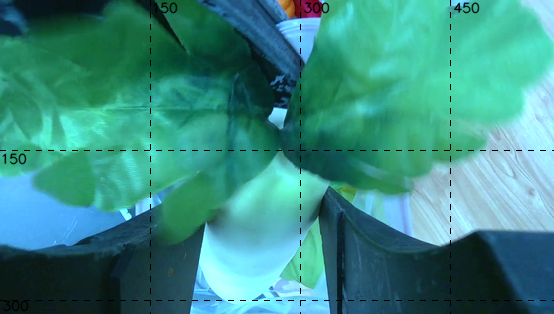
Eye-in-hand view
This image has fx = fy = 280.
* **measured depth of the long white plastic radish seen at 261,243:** 12.6 cm
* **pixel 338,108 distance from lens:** 8.1 cm
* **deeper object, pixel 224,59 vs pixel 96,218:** pixel 96,218
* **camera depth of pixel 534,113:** 36.8 cm
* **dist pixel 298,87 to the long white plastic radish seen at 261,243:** 7.4 cm
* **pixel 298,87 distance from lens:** 8.6 cm
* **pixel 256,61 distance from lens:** 8.3 cm
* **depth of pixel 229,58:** 8.0 cm
